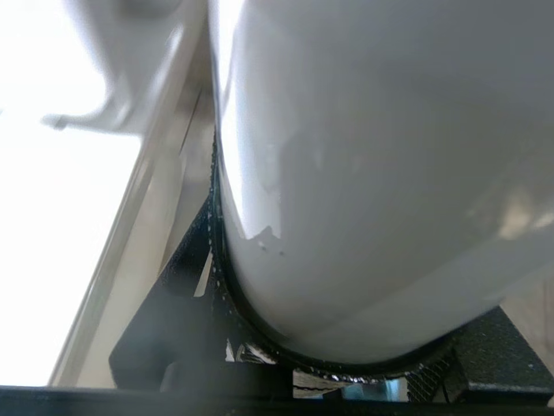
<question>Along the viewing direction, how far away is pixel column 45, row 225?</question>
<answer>Approximately 18.6 cm.</answer>
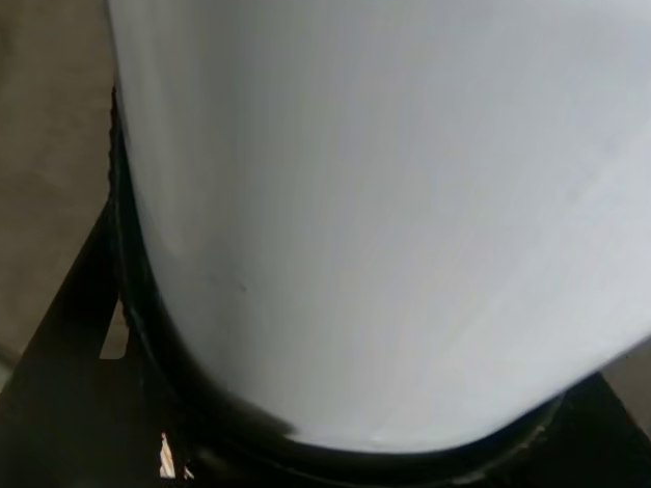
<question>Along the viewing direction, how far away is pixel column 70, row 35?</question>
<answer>Approximately 94.0 cm.</answer>
